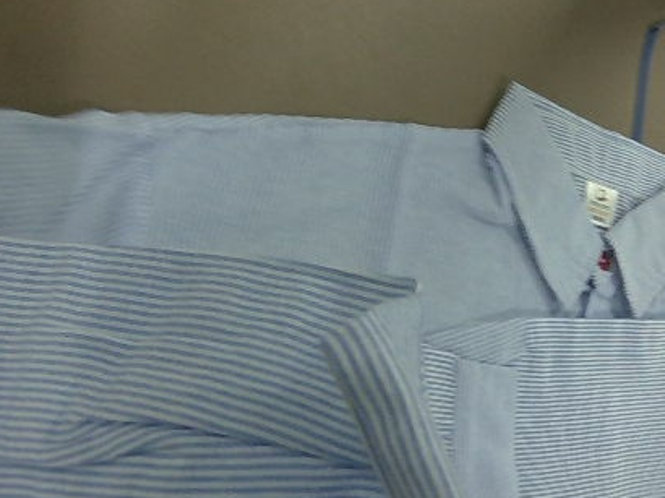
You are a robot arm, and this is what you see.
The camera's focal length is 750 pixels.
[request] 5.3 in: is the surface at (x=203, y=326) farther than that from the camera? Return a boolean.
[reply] True
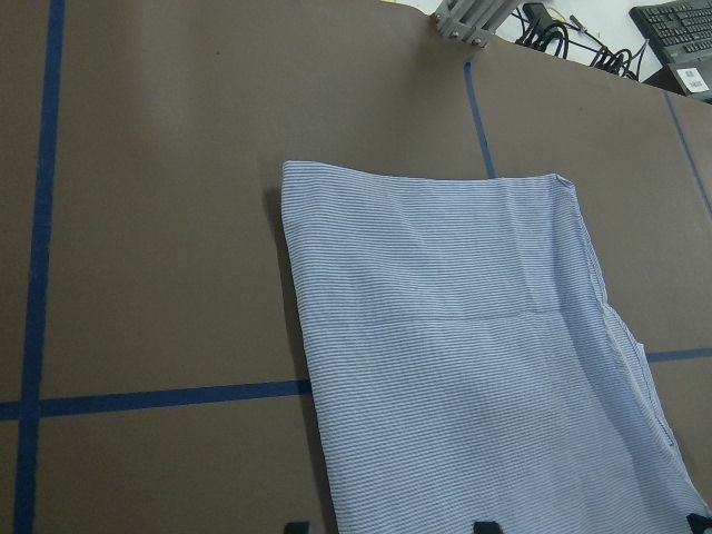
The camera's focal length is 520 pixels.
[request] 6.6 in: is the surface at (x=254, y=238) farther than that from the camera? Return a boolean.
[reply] True
